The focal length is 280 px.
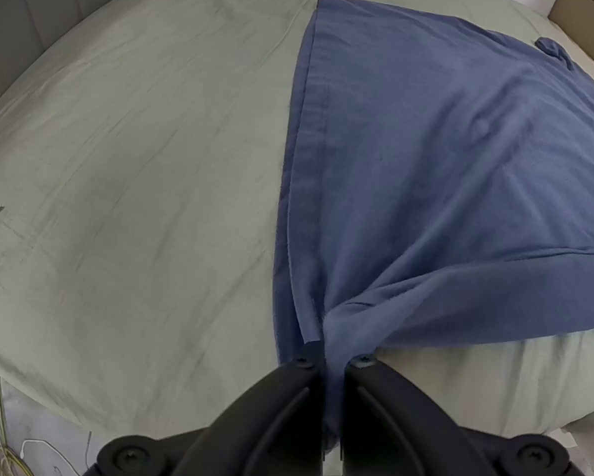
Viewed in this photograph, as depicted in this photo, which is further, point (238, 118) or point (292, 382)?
point (238, 118)

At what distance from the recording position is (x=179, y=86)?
0.734 feet

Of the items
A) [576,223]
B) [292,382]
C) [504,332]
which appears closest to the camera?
[292,382]

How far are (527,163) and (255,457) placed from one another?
0.26 meters

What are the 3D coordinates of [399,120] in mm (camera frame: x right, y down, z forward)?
(76, -90, 194)

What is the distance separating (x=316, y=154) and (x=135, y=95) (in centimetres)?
19.2

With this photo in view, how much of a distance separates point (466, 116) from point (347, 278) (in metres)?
0.18

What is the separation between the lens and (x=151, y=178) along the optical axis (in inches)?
6.86

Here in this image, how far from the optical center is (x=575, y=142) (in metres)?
0.19

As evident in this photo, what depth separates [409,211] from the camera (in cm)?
15.8

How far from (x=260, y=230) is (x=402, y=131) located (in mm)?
125

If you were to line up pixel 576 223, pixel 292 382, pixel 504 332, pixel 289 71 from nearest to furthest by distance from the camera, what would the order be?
pixel 292 382 → pixel 504 332 → pixel 576 223 → pixel 289 71

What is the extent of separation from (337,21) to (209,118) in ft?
0.74

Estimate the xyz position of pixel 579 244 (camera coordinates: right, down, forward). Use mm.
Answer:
(213, 7, 142)

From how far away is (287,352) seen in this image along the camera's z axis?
0.416 feet

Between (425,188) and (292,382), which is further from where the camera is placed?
(425,188)

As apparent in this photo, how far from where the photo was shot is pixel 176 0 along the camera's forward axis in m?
0.36

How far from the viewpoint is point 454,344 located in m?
0.12

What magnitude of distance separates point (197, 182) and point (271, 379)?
13.0 cm

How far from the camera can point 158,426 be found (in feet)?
0.36

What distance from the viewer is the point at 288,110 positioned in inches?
7.94

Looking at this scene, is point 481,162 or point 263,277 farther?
point 481,162

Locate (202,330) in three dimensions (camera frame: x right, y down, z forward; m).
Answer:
(-0.047, 0.045, 0.131)
